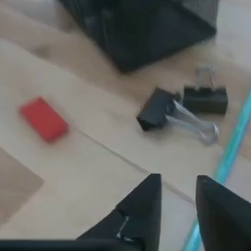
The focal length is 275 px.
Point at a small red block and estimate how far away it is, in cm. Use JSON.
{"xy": [44, 118], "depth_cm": 20.8}
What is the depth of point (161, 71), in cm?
24.0
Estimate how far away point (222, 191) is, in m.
0.088
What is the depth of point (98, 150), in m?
0.193
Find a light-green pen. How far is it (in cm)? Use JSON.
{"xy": [242, 119], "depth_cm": 20.1}
